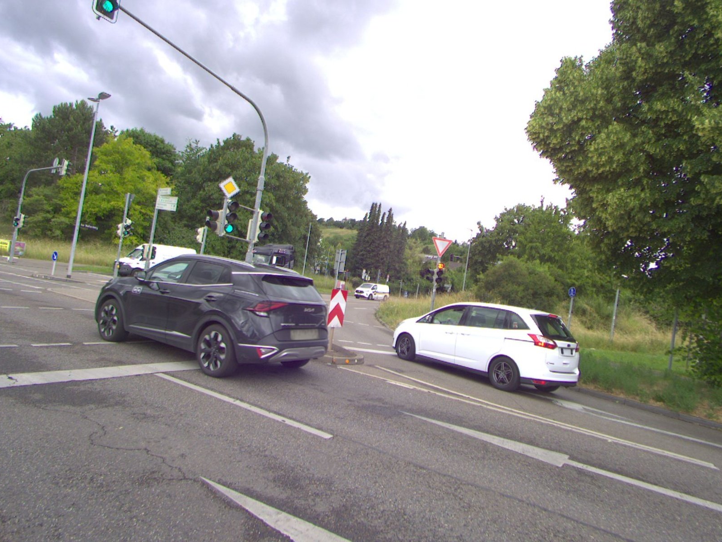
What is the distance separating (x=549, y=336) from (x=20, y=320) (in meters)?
10.0

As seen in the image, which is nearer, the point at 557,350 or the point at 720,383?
the point at 557,350

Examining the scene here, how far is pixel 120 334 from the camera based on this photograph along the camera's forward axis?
738 centimetres

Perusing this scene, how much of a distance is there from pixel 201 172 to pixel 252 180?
24.8 ft

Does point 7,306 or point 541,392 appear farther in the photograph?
point 7,306

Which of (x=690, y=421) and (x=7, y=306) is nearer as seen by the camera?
(x=690, y=421)

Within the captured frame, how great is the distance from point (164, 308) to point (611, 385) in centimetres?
981

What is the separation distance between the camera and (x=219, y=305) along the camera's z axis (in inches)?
243

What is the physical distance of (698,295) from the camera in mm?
12154

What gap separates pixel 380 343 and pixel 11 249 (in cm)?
3260

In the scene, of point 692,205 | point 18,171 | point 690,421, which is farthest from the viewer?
point 18,171

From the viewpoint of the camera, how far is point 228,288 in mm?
6396

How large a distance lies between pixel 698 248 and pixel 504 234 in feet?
105

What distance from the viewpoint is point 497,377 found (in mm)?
8668

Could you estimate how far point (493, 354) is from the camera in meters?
8.83

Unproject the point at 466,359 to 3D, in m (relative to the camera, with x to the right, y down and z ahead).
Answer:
(2.24, 1.80, 9.35)

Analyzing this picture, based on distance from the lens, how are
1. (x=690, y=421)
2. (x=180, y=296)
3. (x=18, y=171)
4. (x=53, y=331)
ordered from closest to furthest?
(x=180, y=296) < (x=53, y=331) < (x=690, y=421) < (x=18, y=171)

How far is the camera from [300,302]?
5.86 m

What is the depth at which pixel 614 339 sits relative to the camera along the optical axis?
2412 centimetres

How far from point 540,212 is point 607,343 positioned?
14857 millimetres

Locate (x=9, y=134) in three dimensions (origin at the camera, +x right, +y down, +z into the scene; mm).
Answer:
(-41739, -15529, 53693)

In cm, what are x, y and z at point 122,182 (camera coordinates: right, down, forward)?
(-2554, -910, 4804)

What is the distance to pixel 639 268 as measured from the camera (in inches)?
463
